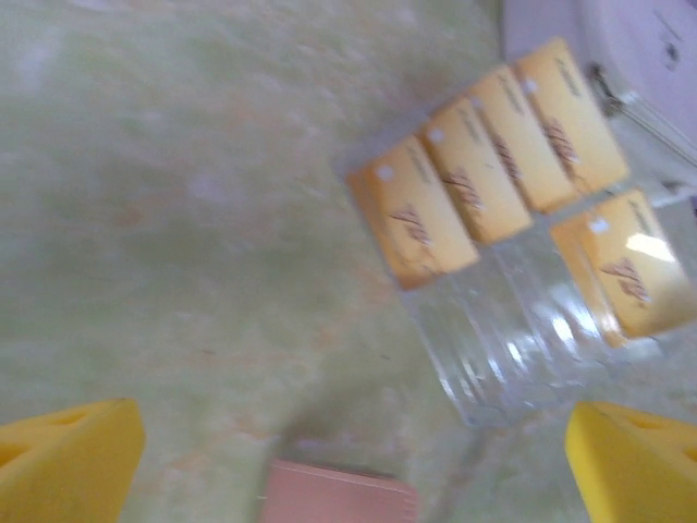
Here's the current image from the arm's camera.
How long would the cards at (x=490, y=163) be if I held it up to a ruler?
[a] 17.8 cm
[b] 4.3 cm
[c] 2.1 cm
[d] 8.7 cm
d

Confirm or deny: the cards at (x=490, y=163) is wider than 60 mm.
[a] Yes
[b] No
b

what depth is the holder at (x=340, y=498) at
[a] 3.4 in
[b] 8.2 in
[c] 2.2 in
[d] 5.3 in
b

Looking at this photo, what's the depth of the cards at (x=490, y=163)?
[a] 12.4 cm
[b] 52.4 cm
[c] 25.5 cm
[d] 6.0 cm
c

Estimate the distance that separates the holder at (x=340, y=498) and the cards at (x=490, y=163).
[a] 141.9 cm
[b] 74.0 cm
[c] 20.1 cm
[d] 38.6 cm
c

